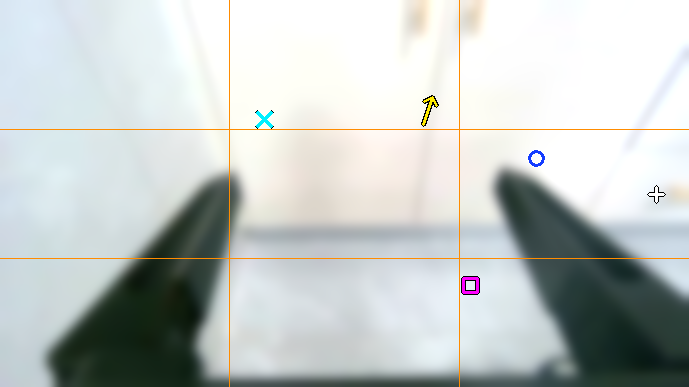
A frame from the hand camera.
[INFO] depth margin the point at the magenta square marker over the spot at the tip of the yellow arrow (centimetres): 22
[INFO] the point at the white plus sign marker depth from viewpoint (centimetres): 78
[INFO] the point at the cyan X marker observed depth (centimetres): 65
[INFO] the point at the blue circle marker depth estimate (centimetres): 71
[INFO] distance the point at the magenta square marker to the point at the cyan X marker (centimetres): 61
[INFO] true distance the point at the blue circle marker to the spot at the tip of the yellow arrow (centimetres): 27
